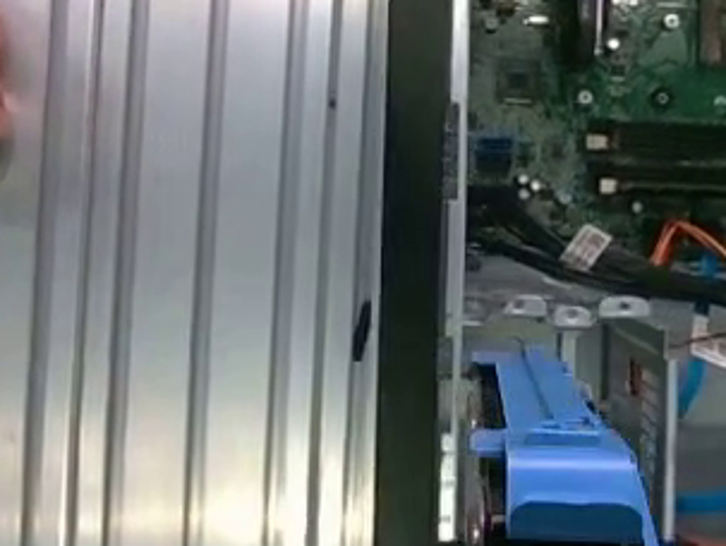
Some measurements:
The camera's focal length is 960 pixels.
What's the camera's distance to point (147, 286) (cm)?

49.5

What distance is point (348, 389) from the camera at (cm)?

48.9

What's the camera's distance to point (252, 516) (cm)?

49.5

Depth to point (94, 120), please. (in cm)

49.8

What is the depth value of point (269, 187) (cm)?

48.8

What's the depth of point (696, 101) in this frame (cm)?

44.9

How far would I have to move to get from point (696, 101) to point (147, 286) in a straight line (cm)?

28.8

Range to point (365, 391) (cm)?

49.1

